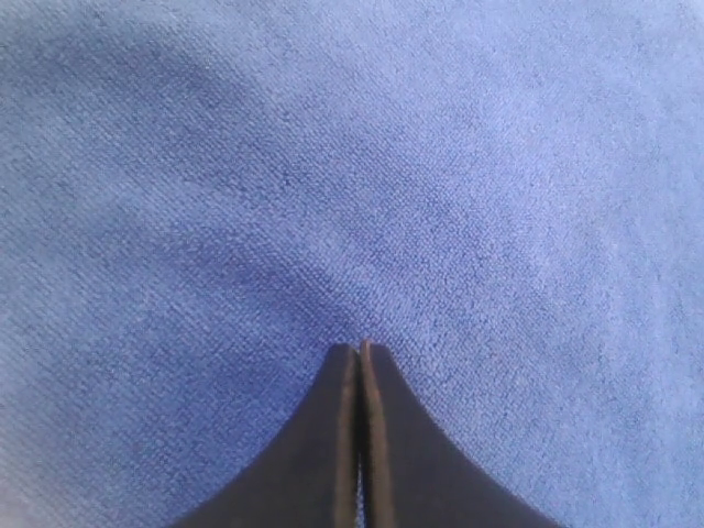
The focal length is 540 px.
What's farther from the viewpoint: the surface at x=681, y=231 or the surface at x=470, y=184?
The surface at x=681, y=231
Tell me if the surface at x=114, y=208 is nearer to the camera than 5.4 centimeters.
No
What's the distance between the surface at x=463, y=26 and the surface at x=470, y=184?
4.4 centimeters
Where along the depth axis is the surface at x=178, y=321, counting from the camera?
10.8 centimeters
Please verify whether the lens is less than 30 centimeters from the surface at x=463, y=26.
Yes
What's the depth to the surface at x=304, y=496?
6.5 centimeters
